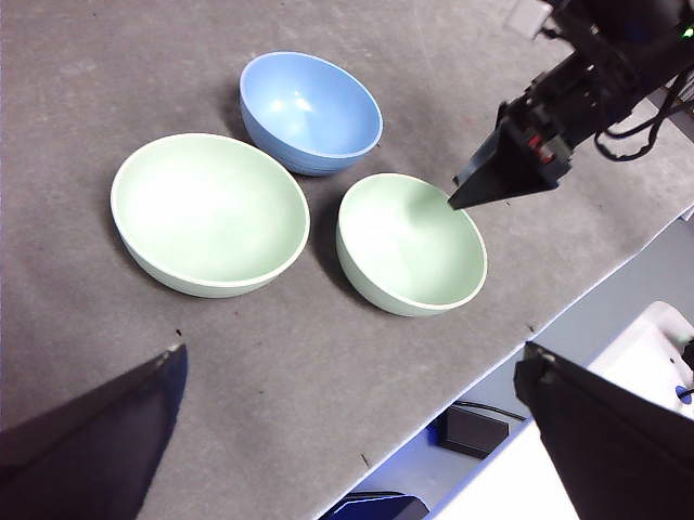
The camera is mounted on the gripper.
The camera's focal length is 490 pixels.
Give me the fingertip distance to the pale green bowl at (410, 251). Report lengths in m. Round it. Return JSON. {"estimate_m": 0.35}
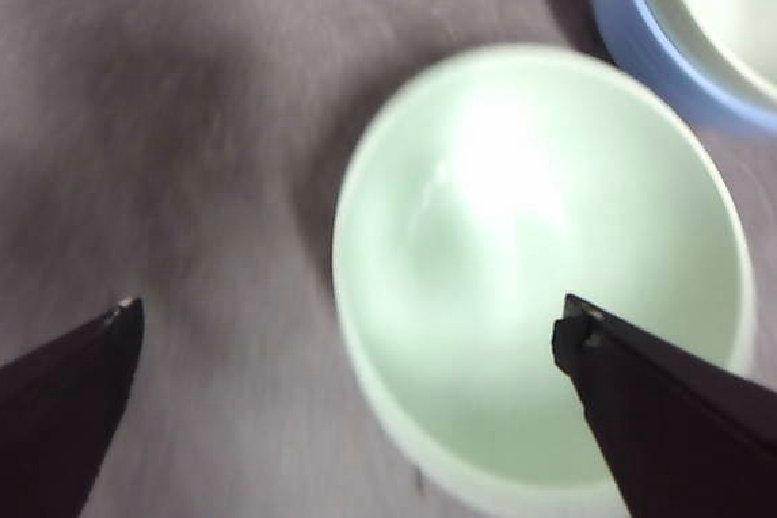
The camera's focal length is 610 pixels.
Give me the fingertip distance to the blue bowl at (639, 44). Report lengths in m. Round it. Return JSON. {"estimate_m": 0.18}
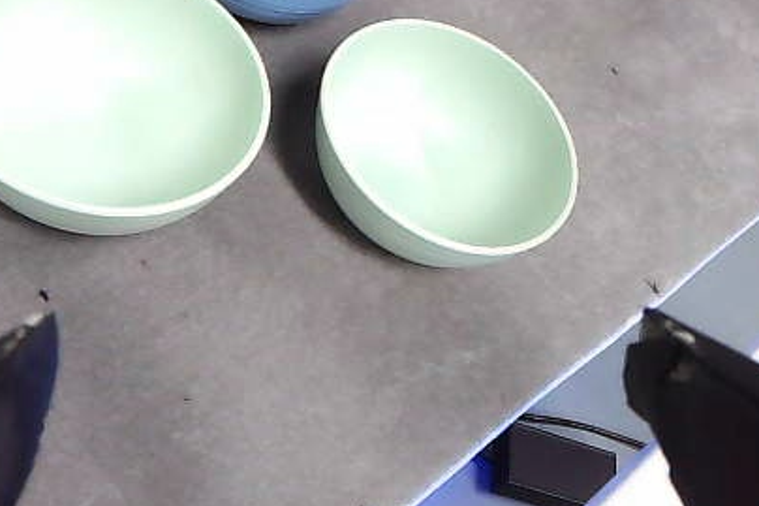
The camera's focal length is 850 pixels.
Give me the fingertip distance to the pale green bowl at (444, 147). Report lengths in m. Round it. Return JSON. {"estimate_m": 0.36}
